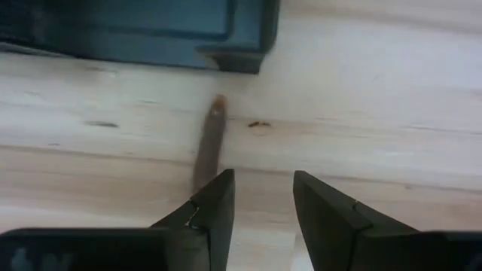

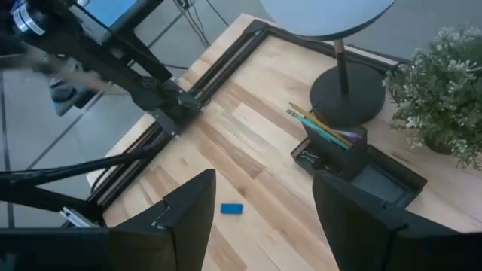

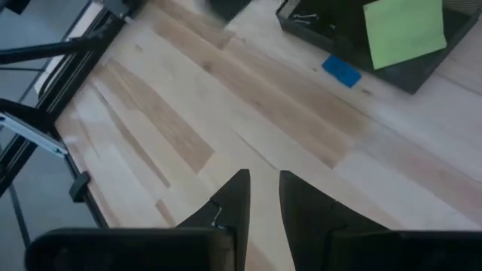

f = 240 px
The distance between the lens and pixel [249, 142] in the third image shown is 14.0 in.
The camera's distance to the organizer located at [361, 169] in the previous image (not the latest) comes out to 18.2 in.
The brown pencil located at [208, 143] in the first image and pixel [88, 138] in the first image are 2.4 in apart.
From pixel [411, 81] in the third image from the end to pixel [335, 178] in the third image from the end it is 2.4 in.
